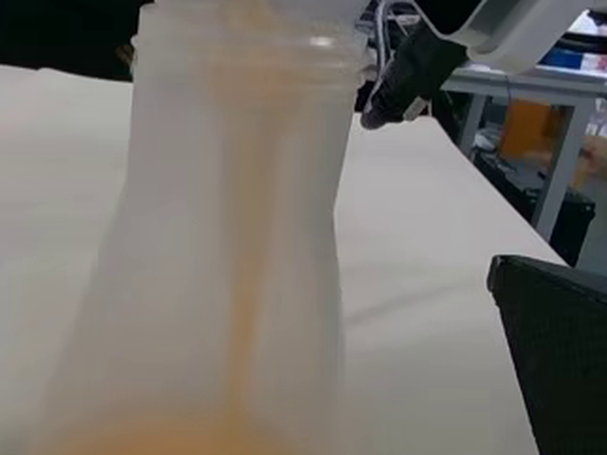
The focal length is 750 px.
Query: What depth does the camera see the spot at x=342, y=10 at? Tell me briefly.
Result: Roughly 13.2 cm.
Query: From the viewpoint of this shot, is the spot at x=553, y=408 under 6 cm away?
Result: no
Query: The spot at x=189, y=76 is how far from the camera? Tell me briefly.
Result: 12.9 cm.
